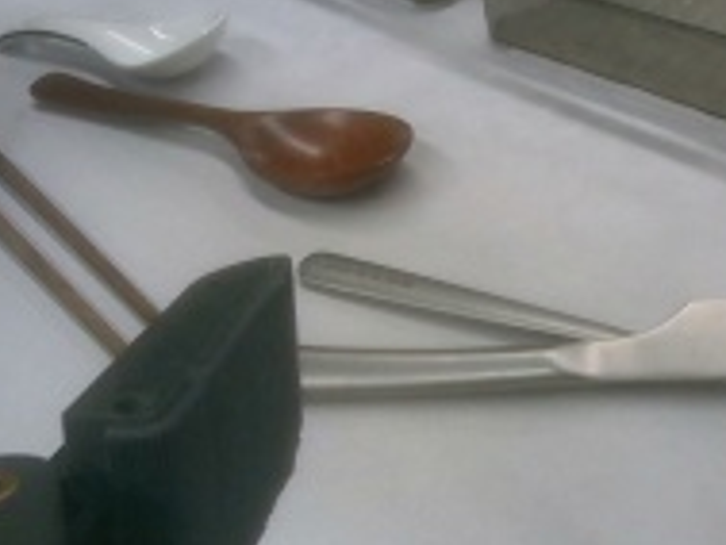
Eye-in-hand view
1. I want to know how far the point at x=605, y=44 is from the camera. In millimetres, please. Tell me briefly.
The camera depth at the point at x=605, y=44 is 277mm.
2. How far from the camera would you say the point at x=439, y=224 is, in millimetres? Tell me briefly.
The camera depth at the point at x=439, y=224 is 257mm.
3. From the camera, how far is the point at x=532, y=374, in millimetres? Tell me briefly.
The depth of the point at x=532, y=374 is 201mm.
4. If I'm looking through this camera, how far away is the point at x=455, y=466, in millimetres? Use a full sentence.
The photo places the point at x=455, y=466 at a depth of 196mm.
